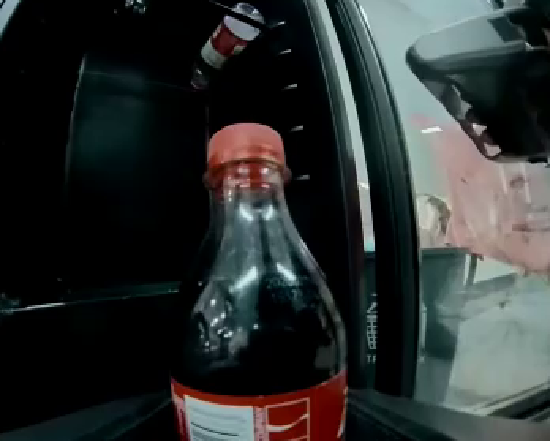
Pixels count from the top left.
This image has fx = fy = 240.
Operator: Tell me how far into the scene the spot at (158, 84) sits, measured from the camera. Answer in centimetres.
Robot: The depth is 46.7 centimetres.
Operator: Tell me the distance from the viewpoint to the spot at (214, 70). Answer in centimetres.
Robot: 45.9 centimetres, roughly.
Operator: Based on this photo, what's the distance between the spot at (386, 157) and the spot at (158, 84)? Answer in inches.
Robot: My estimate is 19.1 inches.
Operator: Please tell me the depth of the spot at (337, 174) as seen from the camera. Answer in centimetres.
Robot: Roughly 27.9 centimetres.
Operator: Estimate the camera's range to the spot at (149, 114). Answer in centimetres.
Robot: Estimated at 44.6 centimetres.
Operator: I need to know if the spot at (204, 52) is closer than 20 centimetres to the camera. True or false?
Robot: False
